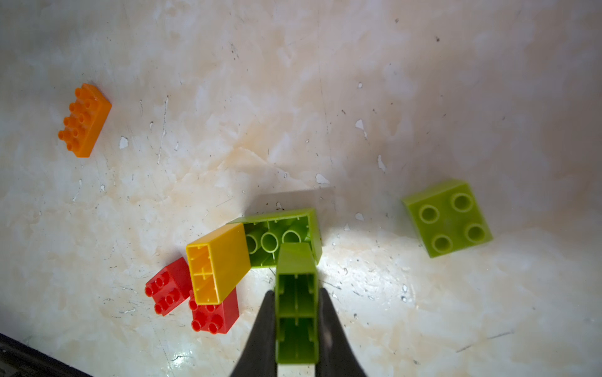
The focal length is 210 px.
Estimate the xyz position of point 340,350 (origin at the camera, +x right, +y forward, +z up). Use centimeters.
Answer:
(1.3, 5.9, -4.4)

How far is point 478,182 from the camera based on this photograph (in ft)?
0.411

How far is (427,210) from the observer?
0.381 ft

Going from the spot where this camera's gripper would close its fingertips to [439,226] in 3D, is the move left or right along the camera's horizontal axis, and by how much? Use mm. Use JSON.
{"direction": "right", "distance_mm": 79}

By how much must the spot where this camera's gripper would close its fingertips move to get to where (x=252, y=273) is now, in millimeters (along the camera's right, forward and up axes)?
(-35, 81, -21)

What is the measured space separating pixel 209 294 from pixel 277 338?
63mm

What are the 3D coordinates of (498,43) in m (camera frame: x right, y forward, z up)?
(0.114, 0.117, 0.071)

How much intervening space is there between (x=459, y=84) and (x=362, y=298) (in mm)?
143

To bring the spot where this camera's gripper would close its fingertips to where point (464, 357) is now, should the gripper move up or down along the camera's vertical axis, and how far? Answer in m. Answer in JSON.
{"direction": "down", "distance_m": 0.054}

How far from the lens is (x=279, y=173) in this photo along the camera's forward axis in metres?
0.162

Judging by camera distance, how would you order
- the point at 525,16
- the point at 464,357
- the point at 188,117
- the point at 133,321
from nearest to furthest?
the point at 525,16 → the point at 464,357 → the point at 188,117 → the point at 133,321

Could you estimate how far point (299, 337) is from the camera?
0.256 feet

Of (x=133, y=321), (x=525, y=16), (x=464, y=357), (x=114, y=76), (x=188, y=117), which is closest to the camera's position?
(x=525, y=16)

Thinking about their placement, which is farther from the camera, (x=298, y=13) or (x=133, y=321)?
(x=133, y=321)

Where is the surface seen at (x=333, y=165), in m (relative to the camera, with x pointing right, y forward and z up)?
(0.028, 0.150, 0.011)

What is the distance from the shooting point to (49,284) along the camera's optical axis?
0.266 m

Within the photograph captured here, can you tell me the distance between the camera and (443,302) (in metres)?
0.136

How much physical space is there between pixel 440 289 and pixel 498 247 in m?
0.041

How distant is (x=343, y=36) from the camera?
0.141 meters

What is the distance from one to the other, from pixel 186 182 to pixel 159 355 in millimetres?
175

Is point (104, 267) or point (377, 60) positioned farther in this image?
point (104, 267)

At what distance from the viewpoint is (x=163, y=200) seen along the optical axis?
0.654 ft

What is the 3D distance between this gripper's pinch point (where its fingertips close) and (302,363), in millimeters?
24

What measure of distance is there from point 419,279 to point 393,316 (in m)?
0.031

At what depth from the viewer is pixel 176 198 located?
194 millimetres

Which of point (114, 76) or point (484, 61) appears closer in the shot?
point (484, 61)

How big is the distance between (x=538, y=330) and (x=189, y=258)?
0.667 ft
